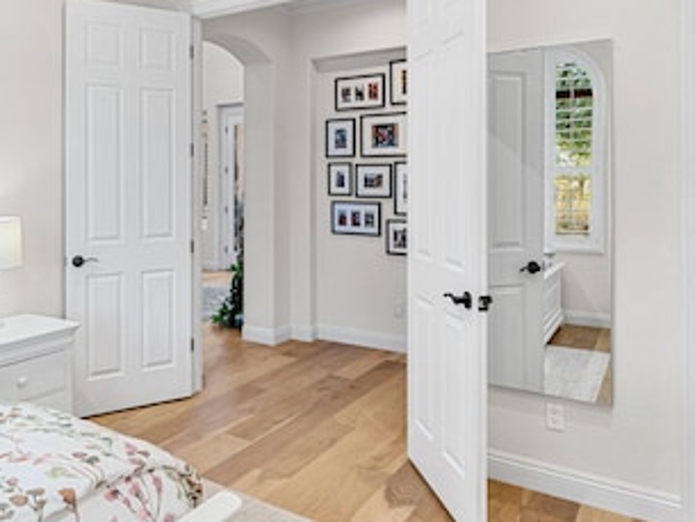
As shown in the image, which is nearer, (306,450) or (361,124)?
(306,450)

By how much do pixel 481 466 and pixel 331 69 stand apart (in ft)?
11.2

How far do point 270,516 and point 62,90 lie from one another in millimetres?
2386

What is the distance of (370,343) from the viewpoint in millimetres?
4991

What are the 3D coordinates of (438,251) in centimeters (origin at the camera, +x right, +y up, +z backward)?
(36, 5, -262)

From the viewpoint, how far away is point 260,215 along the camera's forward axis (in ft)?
16.4

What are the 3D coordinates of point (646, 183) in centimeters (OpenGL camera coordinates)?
(113, 32, -248)

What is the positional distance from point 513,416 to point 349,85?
2.90m

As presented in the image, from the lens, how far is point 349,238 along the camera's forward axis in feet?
16.4

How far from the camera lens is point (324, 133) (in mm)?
4942

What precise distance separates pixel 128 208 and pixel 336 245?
1.99 m

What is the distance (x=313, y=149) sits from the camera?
4.97m

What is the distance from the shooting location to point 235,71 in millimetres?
7499

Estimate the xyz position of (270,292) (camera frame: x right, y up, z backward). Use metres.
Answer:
(-0.65, -0.24, -5.05)

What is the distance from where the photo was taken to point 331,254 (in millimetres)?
5090

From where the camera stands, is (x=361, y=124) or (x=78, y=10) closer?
(x=78, y=10)

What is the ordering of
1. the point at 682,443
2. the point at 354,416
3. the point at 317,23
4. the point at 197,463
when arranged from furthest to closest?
the point at 317,23
the point at 354,416
the point at 197,463
the point at 682,443

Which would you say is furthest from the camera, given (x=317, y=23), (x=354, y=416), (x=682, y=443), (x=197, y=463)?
(x=317, y=23)

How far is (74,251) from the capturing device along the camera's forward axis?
10.7 ft

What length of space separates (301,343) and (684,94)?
3.44 meters

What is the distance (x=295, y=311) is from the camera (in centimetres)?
518

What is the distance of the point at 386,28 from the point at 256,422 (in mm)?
2914

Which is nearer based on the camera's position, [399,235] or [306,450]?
[306,450]
